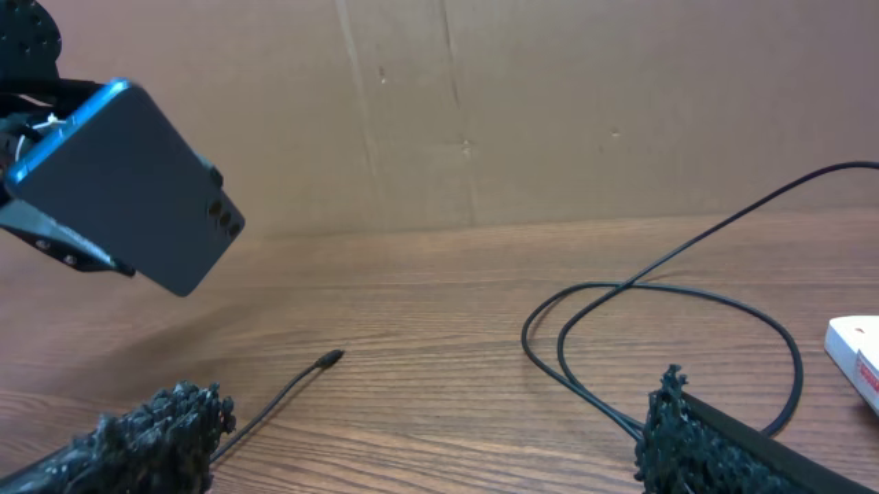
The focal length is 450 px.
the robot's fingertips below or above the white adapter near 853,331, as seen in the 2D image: Below
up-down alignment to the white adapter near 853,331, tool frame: Down 11.2 cm
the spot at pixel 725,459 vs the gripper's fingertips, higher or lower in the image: Lower
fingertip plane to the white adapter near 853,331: 18.6 cm
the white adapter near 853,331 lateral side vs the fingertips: Right
